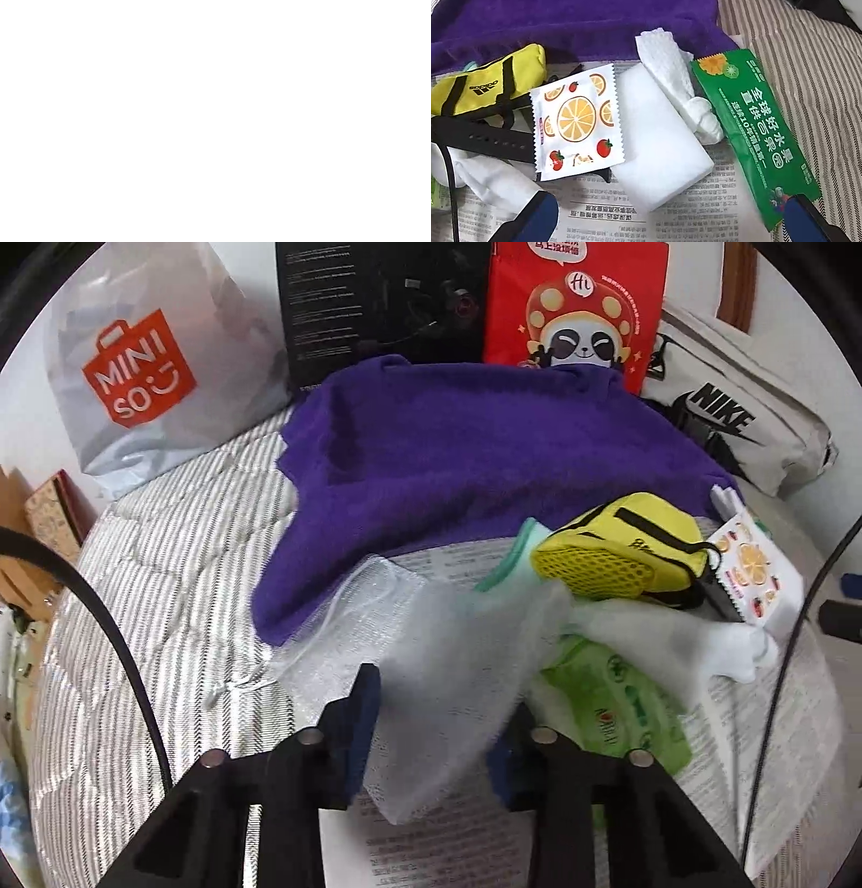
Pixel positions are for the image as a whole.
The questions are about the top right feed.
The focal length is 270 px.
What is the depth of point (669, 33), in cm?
18.4
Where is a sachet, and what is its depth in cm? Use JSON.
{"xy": [578, 122], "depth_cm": 15.4}
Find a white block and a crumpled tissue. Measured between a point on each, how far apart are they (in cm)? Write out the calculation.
White block: at (661, 140), depth ≈ 15.0 cm
Crumpled tissue: at (678, 83), depth ≈ 17.1 cm
Difference in the image plane ≈ 3.6 cm
Depth difference = 17.1 − 15.0 = 2.1 cm
Straight-line distance = √(difference in the image plane² + depth difference²) = √(3.6² + 2.1²) = 4.2 cm
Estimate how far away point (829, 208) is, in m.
0.164
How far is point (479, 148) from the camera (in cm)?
14.0
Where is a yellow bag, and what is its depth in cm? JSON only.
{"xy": [490, 78], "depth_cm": 18.4}
